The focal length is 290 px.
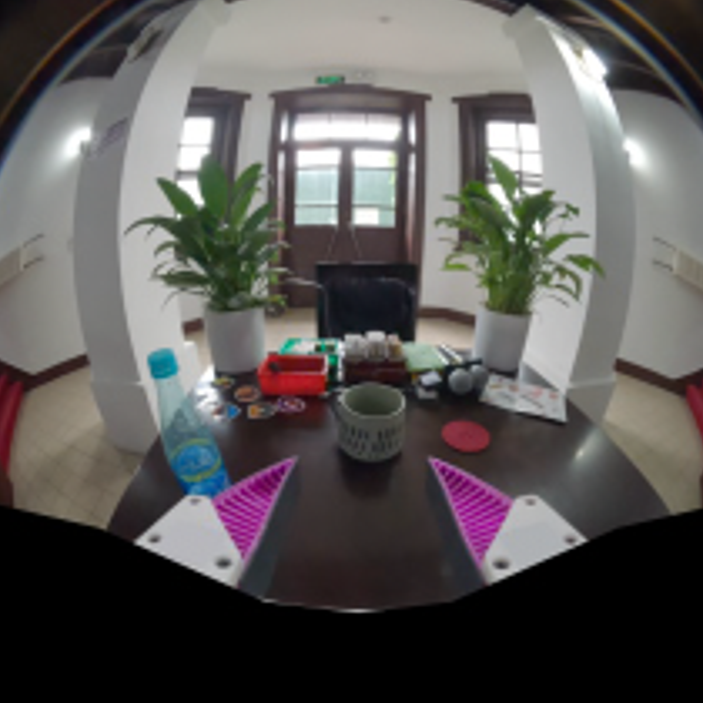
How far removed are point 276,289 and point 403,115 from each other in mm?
2827

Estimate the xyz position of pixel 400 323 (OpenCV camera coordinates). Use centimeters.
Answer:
(19.3, -11.3, 115.3)

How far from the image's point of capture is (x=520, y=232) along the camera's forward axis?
1.895ft

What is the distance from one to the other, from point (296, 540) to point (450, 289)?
11.652 feet

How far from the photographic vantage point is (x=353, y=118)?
2.775m

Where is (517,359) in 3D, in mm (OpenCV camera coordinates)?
(438, 24, 687)

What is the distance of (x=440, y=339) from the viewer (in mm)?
2949

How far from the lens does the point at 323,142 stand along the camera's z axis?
9.542 feet

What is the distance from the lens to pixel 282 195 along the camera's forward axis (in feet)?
10.392

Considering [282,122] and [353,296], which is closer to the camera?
[353,296]

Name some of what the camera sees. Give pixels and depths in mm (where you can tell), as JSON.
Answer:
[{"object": "door", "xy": [346, 189], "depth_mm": 3223}, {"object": "patterned mug", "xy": [373, 420], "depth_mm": 389}, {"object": "red box", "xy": [292, 373]}, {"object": "clear water bottle", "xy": [189, 430]}, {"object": "red coaster", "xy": [466, 436], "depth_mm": 472}, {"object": "dark round table", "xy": [359, 527], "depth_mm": 313}]

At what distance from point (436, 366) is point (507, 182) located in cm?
50.8

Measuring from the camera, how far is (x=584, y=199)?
815 mm

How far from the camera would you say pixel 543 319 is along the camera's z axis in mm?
1258

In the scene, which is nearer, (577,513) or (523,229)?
(577,513)

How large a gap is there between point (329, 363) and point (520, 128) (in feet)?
11.600

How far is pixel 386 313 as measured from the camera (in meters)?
1.148

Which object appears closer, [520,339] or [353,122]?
[520,339]
